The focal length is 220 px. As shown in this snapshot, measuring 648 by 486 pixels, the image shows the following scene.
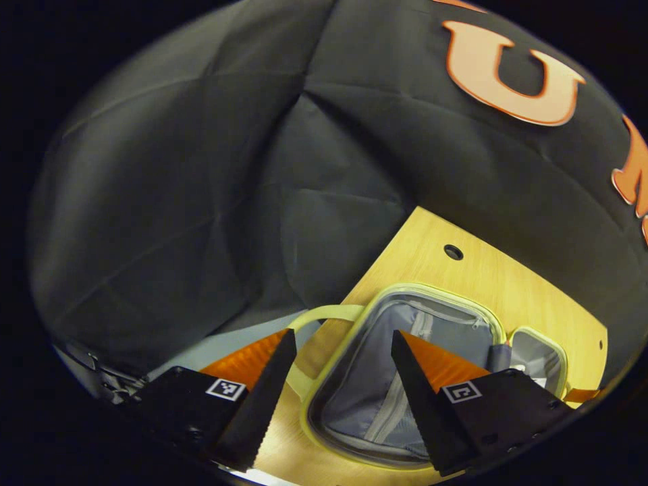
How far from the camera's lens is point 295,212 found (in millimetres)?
703

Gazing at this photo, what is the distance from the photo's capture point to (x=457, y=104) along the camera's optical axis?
1.048 feet

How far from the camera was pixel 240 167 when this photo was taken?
52.9 centimetres

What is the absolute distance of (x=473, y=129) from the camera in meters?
0.339

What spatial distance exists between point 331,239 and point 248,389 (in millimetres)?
692

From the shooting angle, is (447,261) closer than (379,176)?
Yes

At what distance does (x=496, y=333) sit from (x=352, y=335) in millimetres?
233

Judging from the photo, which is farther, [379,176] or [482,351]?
[379,176]

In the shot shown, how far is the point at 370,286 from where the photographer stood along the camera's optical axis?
0.358 meters

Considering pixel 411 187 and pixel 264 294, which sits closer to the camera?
pixel 411 187

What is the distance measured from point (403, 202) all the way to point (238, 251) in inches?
22.45

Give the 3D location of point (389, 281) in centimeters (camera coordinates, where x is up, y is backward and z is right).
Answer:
(-8.0, -37.0, 11.6)

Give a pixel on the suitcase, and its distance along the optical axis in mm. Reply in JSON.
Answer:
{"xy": [428, 298], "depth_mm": 281}

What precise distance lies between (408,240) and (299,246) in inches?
16.25

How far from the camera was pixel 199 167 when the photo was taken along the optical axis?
440 millimetres

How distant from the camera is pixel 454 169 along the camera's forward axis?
44.6cm

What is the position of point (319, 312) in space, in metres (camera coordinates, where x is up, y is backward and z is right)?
(-0.102, -0.268, -0.007)

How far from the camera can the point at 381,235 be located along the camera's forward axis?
0.728 meters
